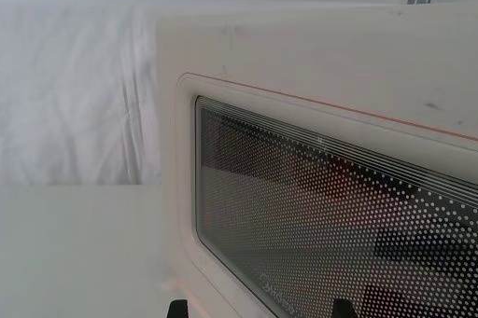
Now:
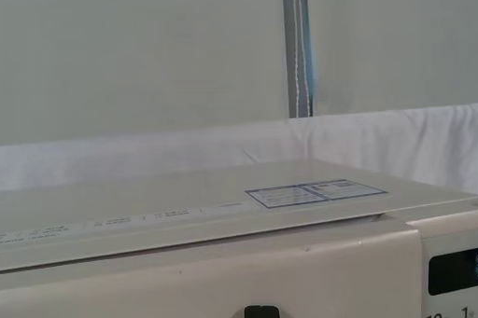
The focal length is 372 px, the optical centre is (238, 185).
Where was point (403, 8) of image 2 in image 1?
out of view
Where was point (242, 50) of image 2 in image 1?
out of view
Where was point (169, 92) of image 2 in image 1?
out of view
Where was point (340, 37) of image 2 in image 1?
out of view
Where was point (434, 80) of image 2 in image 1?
out of view
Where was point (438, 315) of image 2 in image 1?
out of view
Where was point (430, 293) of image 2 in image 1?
out of view
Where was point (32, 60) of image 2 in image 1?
out of view
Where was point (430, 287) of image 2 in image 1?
out of view
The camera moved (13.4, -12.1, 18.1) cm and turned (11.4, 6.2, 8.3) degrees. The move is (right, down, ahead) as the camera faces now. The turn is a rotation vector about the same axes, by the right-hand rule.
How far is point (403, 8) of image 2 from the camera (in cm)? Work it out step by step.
Match in image 1: out of view, so can't triangulate
Estimated depth ≈ 77.2 cm
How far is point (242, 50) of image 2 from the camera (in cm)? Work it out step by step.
Match in image 1: out of view, so can't triangulate
Estimated depth ≈ 73.1 cm
